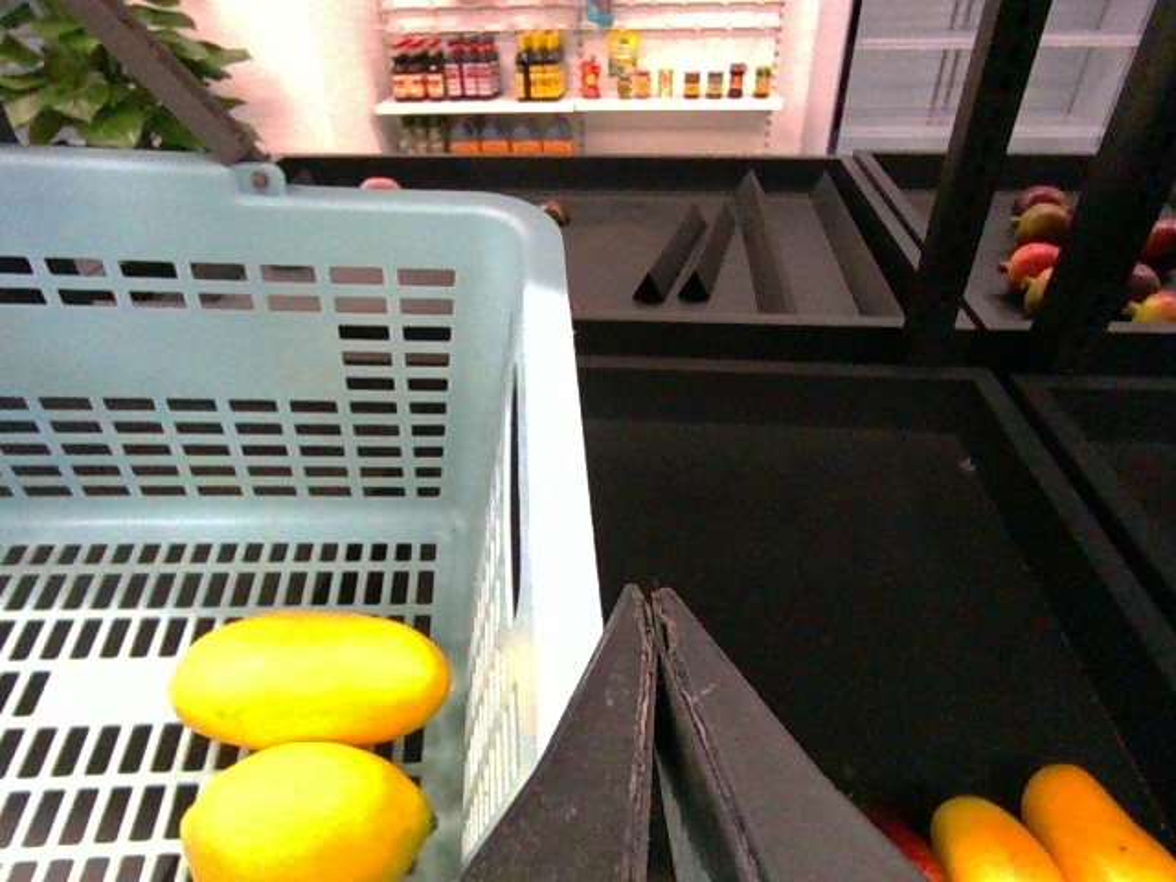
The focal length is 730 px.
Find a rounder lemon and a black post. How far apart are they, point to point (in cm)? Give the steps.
Rounder lemon: at (304, 816), depth ≈ 26.3 cm
Black post: at (965, 166), depth ≈ 68.4 cm
Difference in the image plane ≈ 60.9 cm
Depth difference = 68.4 - 26.3 = 42.1 cm
Distance = √(difference in the image plane² + depth difference²) = √(60.9² + 42.1²) = 74.0 cm
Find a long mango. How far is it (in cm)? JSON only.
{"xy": [309, 678], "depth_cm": 30.0}
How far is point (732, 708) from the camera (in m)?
0.074
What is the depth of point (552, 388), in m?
0.229
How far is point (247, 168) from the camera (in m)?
0.289
